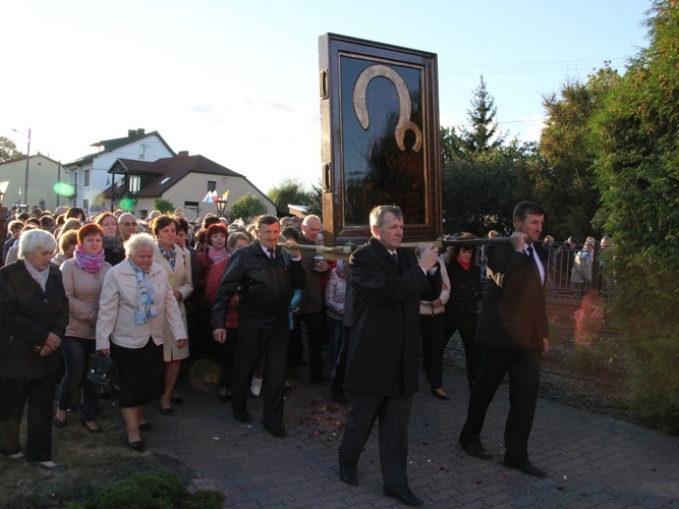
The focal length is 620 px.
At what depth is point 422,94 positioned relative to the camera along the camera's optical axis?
5.28 meters

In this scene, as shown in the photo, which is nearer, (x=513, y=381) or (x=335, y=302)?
(x=513, y=381)

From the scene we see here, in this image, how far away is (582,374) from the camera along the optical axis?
26.7 feet

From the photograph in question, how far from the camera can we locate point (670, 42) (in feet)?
18.2

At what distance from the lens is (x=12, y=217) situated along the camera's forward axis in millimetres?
15806

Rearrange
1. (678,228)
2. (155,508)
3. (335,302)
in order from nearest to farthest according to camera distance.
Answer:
1. (155,508)
2. (678,228)
3. (335,302)

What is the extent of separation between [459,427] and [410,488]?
5.20 feet

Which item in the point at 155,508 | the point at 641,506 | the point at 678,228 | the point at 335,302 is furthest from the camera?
the point at 335,302

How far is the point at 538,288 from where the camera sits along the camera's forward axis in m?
5.05

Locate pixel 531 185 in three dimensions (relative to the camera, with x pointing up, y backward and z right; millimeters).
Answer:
(2785, -25205, 7793)

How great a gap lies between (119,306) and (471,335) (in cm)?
406

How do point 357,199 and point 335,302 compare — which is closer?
point 357,199

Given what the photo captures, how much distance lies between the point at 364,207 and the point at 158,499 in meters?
2.57

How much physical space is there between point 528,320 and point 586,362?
370 centimetres

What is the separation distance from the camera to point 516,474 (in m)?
4.95

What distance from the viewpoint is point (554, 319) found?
1091 centimetres

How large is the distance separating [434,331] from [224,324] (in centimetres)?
250

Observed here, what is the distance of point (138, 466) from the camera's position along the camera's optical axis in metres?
4.80

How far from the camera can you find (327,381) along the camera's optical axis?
7.72 meters

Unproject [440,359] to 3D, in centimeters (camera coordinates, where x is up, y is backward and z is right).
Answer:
(-120, -709, 115)

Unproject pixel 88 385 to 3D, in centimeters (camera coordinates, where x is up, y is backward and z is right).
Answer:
(-120, -566, -231)

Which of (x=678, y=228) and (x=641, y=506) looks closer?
(x=641, y=506)

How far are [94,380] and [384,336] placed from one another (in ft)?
7.94
